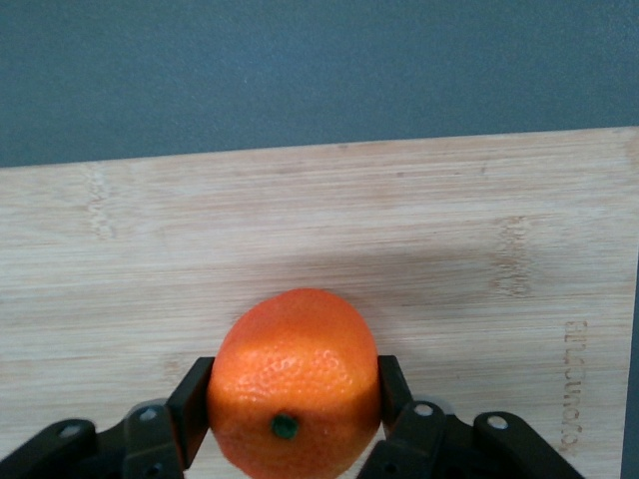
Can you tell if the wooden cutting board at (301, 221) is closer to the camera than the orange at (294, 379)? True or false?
false
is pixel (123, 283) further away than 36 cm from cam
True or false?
false
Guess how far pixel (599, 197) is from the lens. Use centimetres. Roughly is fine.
Roughly 17 cm from the viewpoint.
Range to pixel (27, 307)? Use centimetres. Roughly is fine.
18 cm, roughly.
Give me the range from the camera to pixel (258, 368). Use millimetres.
Around 127 mm.
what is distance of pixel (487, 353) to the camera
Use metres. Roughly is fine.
0.18 m, roughly.
